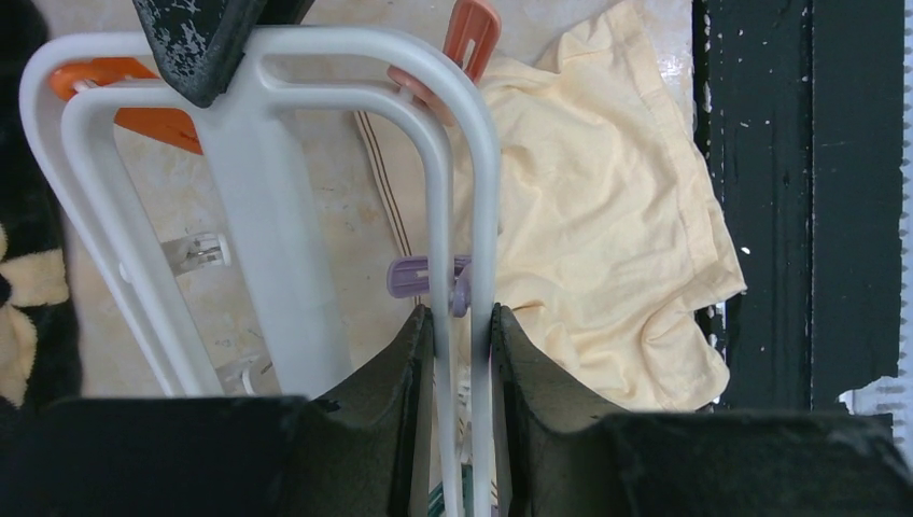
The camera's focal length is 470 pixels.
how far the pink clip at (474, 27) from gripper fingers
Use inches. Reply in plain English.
About 3.3 in.
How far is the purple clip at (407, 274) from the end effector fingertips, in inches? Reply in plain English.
I estimate 0.9 in.
